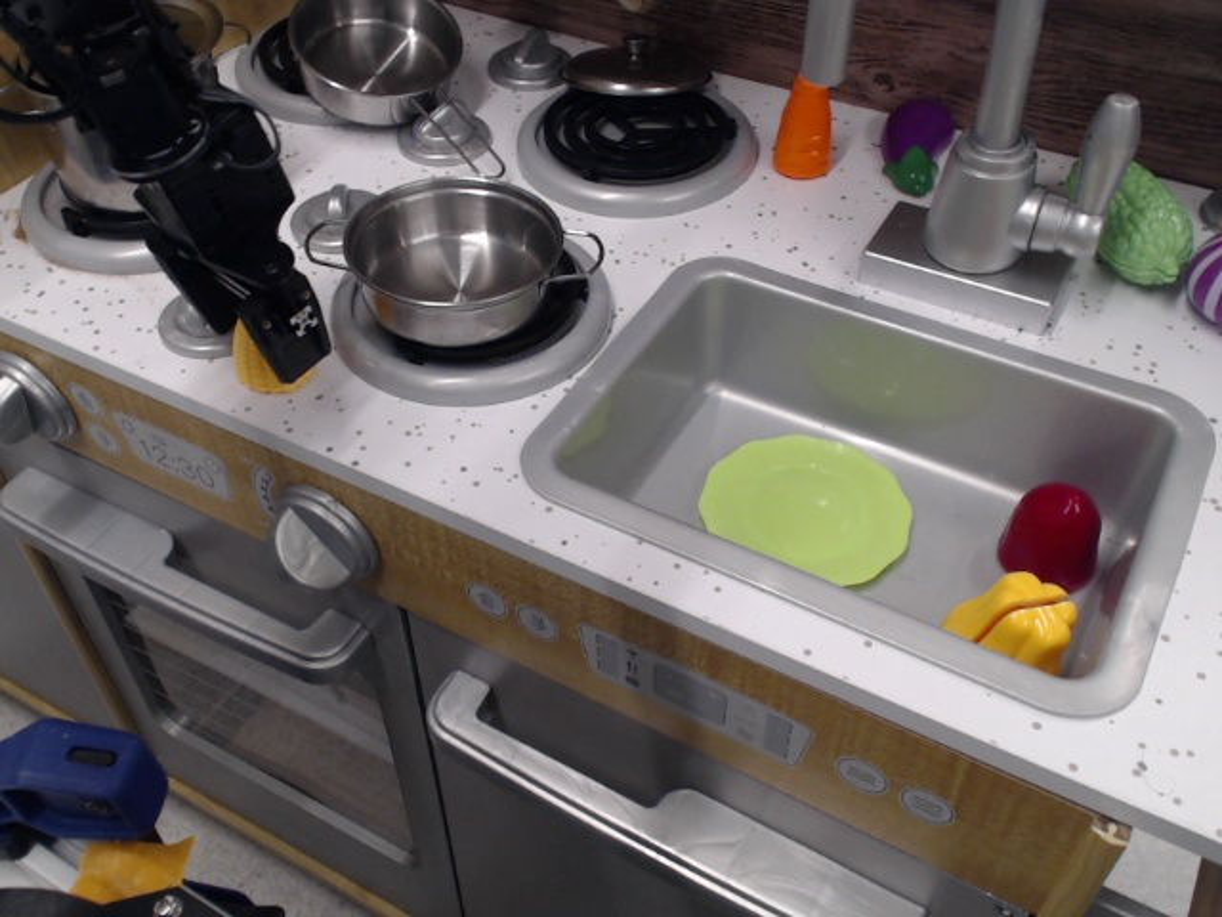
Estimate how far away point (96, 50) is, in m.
0.413
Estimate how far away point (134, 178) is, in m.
0.424
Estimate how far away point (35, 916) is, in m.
0.259
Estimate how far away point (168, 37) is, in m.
0.404
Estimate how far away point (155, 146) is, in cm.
42.4
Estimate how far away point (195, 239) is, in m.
0.451
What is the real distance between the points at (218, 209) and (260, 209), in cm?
1.9
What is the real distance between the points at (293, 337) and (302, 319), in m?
0.028
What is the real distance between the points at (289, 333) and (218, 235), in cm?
4.6
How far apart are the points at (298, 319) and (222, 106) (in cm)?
8.5
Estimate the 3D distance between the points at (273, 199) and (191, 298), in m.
0.072
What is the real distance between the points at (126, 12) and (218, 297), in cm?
15.9
